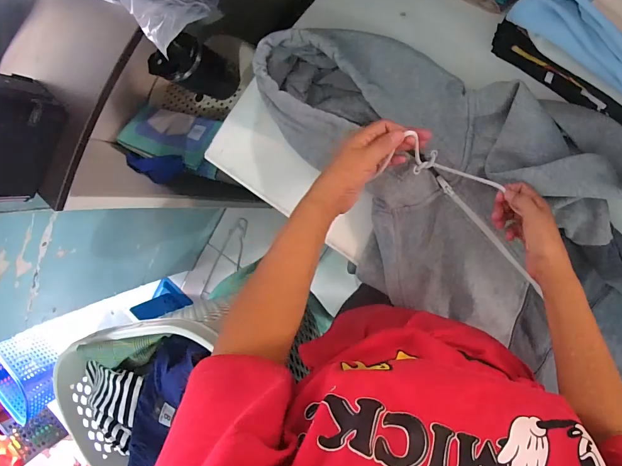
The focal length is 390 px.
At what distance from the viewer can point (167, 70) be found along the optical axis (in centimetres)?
59.9

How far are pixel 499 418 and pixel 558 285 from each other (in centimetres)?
18.8

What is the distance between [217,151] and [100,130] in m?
0.43

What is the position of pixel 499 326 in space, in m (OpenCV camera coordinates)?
(0.265, 0.130, 0.487)

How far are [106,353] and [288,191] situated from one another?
365 millimetres

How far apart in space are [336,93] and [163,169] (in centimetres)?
44.4

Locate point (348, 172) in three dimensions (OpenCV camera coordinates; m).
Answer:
(0.037, -0.062, 0.391)

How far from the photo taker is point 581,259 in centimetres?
45.1

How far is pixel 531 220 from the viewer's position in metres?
0.37

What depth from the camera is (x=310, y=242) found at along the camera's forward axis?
39.0 centimetres

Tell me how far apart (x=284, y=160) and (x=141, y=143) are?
0.44 meters

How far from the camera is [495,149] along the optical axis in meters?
0.46

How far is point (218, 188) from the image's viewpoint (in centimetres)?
78.8

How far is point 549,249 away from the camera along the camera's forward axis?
35.2 cm

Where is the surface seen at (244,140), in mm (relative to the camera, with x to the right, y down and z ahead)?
(-103, -141, 568)

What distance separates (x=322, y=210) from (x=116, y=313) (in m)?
0.99

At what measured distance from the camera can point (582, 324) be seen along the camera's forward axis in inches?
12.41

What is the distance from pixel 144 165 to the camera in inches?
31.08
